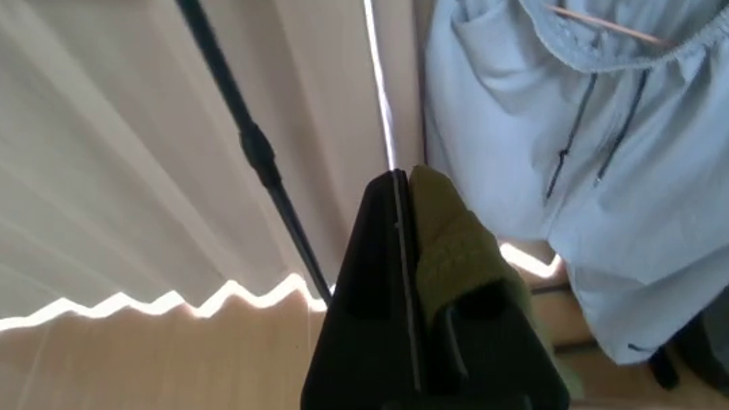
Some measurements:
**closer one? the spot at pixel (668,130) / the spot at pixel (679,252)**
the spot at pixel (668,130)

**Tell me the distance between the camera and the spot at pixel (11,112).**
about 72.8cm

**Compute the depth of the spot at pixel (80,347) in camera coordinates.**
about 137.8cm

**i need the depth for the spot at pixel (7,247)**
about 104.9cm

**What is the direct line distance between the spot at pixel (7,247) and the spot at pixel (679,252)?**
about 134.8cm

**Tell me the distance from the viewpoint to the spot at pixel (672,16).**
about 40.7cm

